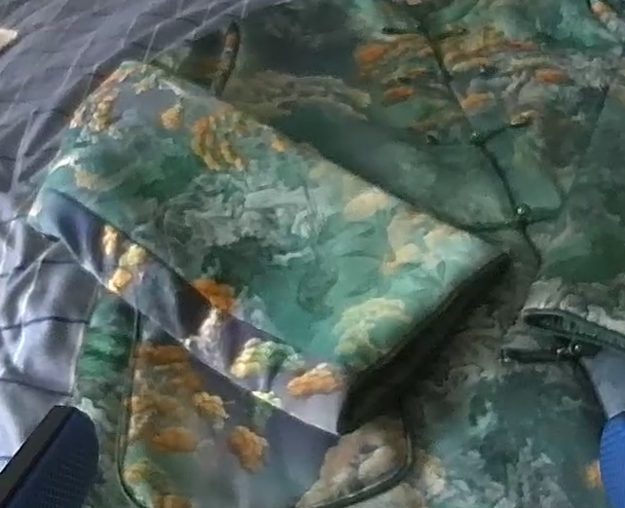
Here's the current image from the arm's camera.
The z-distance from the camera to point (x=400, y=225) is 13 in.
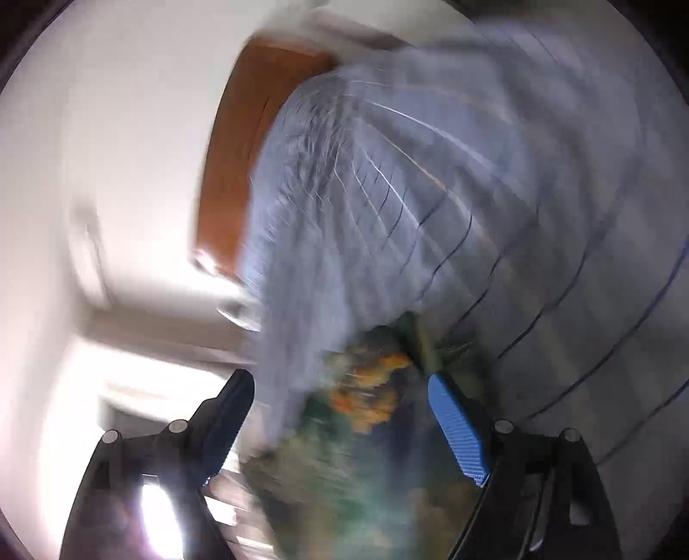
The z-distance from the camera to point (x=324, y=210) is 23 in.
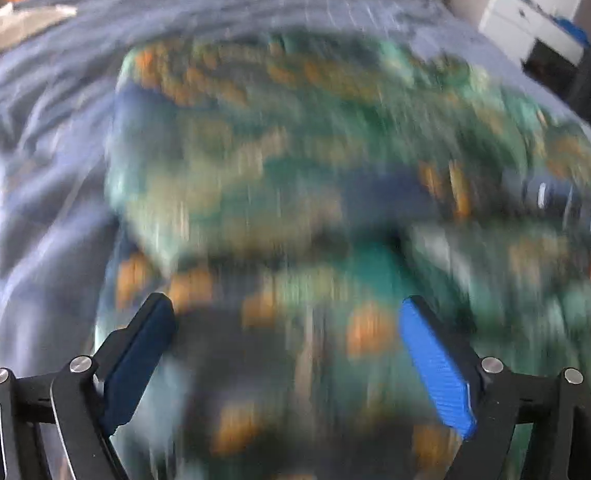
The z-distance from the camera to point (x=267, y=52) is 9 in.
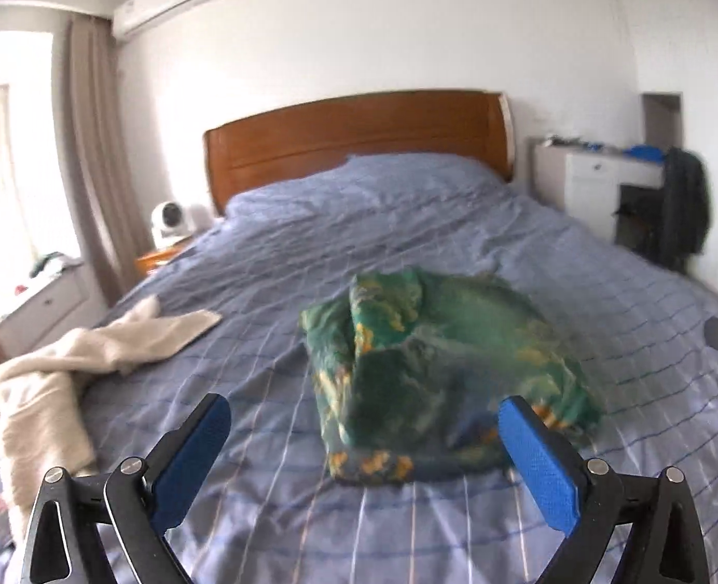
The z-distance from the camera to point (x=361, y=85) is 61 in.
